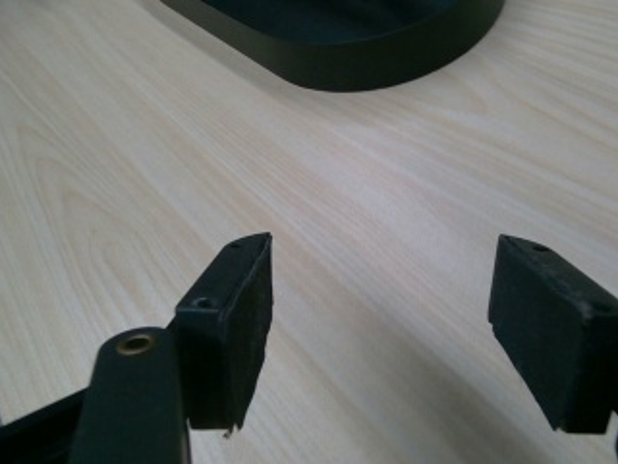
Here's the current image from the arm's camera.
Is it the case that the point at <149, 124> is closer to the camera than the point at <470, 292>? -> nope
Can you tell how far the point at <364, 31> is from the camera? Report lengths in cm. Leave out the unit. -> 23.5
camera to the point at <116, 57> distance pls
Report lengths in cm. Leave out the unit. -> 29.7
